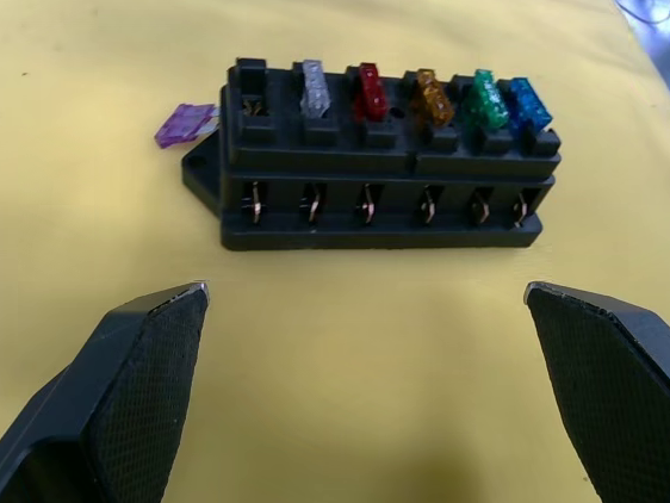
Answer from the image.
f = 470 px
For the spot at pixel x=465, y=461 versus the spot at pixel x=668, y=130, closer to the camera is the spot at pixel x=465, y=461.
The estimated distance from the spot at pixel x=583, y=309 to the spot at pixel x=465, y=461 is 1.7 inches.
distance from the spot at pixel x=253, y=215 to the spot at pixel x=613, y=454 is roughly 3.6 inches
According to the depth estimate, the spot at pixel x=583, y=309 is 3.2 inches from the camera.
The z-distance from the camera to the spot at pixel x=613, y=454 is 2.9 inches.
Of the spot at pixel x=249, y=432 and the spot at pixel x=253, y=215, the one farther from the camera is the spot at pixel x=253, y=215.
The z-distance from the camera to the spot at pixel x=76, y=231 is 4.7 inches.
